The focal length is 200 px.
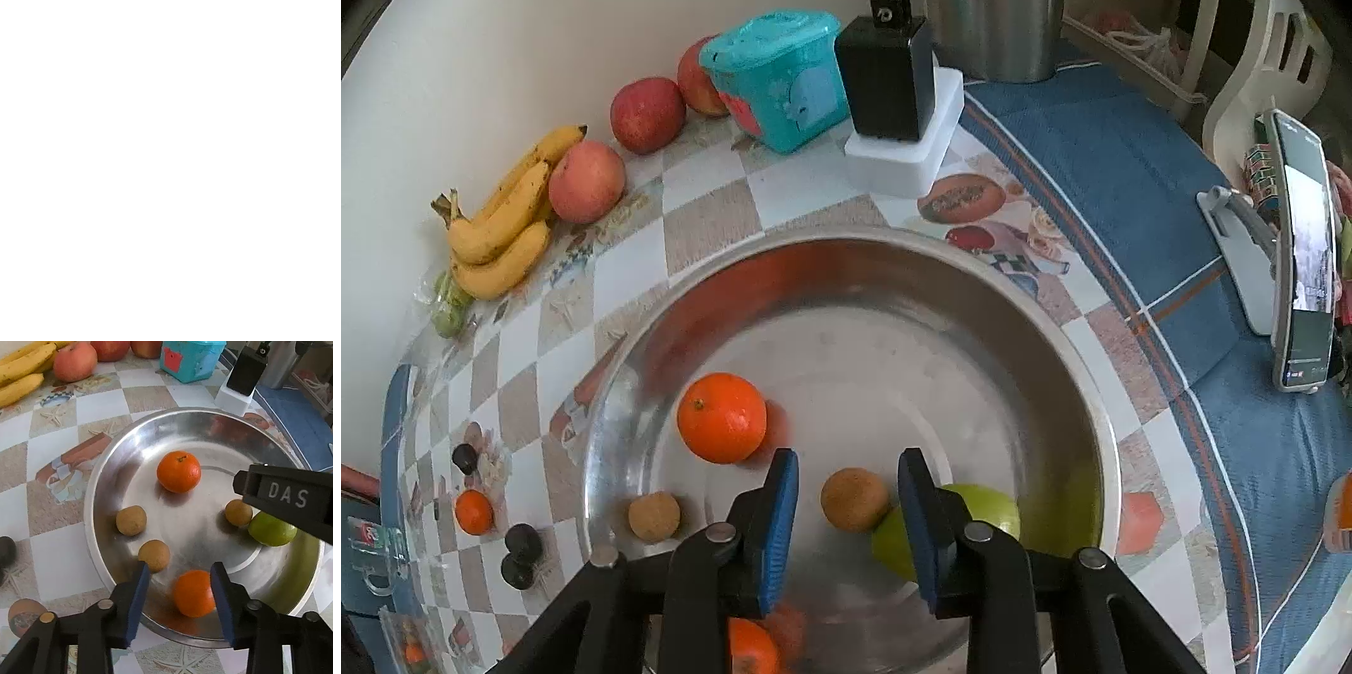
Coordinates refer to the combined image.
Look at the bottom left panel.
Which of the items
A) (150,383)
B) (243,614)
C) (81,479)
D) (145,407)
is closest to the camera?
(243,614)

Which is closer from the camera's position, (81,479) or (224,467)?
(81,479)

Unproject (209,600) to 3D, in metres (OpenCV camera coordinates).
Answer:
(0.030, 0.065, 0.128)

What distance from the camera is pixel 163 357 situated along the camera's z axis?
0.26 m

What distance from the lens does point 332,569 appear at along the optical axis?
0.19 m

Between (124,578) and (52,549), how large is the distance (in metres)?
0.08

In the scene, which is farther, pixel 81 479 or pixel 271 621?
pixel 81 479

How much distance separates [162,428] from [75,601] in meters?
0.19

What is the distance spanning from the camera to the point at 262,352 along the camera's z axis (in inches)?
6.97

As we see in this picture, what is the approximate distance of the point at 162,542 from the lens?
0.16m

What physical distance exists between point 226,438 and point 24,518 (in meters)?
0.24

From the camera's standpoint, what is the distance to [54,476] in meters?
0.18

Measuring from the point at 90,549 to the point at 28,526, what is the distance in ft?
0.29

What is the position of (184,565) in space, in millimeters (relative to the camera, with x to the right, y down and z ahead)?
(15, 50, 170)

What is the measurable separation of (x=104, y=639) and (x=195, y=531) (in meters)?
0.14

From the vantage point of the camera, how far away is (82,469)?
7.58 inches

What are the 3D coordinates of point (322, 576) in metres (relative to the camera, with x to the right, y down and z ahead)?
(0.190, 0.083, 0.180)

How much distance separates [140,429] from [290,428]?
0.26m

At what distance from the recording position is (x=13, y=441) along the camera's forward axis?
194 mm

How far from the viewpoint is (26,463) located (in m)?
0.19

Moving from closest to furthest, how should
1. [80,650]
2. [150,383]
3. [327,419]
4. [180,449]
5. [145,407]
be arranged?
[80,650] < [180,449] < [145,407] < [150,383] < [327,419]

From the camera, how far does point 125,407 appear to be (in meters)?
0.23

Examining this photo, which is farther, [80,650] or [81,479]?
[81,479]
